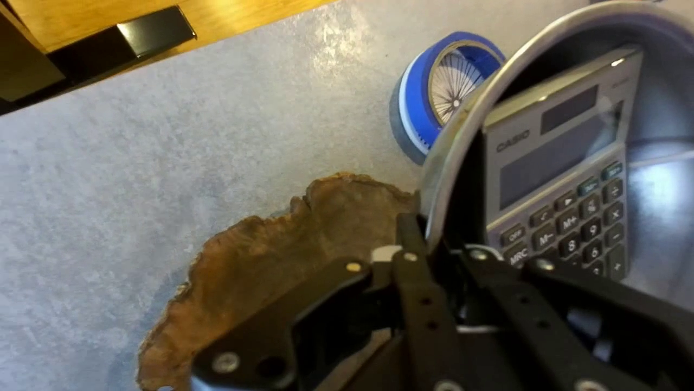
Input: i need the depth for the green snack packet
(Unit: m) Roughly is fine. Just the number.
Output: not found
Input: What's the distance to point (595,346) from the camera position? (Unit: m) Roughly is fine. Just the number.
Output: 0.11
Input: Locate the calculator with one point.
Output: (564,162)
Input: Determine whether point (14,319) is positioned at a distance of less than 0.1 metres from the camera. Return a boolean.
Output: false
